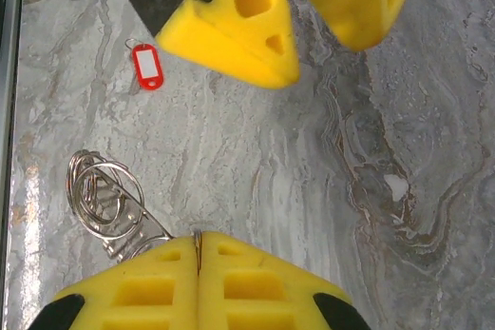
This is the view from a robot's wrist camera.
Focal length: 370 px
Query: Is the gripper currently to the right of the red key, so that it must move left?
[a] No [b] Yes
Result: [b] Yes
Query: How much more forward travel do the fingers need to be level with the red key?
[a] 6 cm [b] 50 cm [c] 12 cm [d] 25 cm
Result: [d] 25 cm
